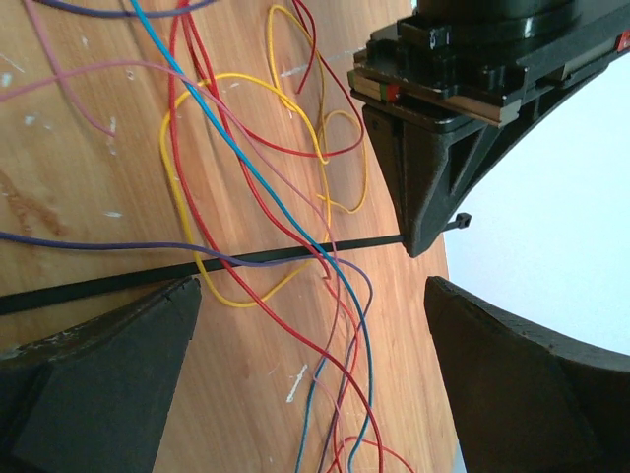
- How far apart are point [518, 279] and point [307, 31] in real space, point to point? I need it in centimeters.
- About 48.3 centimeters.
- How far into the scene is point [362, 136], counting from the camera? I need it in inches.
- About 12.4 inches.
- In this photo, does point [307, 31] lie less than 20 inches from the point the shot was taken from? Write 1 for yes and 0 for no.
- 1
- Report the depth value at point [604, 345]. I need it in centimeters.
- About 54.1 centimeters.
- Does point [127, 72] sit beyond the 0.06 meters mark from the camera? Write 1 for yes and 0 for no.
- 1
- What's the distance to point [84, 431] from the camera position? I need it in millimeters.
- About 78 millimeters.
